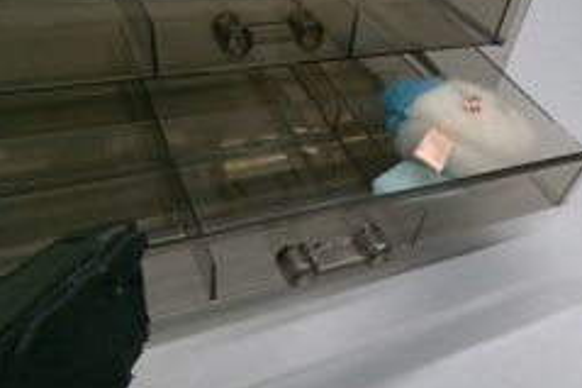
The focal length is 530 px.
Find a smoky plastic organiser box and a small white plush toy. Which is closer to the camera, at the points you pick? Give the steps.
Smoky plastic organiser box: pixel (52, 123), depth ≈ 23.8 cm
Small white plush toy: pixel (461, 135), depth ≈ 17.9 cm
Comparison: 17.9 < 23.8
Closer: small white plush toy
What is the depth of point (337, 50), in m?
0.195
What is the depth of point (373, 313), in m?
0.208
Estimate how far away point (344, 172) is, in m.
0.251
